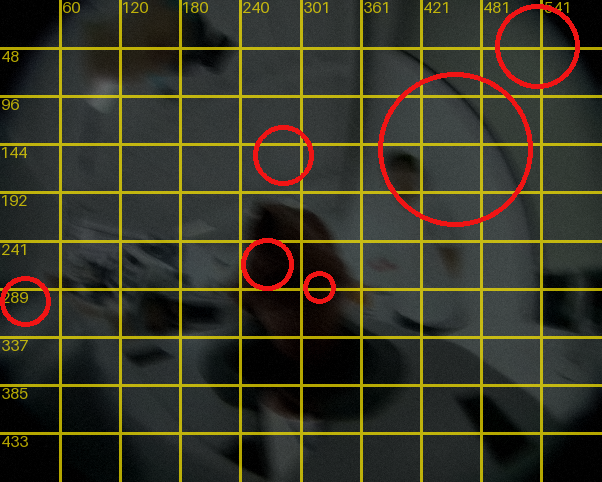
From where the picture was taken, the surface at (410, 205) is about 673 mm away.
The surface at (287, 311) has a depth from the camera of 64 mm.
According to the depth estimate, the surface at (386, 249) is 1209 mm from the camera.
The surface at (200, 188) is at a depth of 2478 mm.
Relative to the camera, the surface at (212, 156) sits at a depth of 1827 mm.
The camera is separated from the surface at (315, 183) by 2705 mm.
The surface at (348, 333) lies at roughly 68 mm from the camera.
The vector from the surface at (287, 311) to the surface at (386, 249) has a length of 1386 mm.
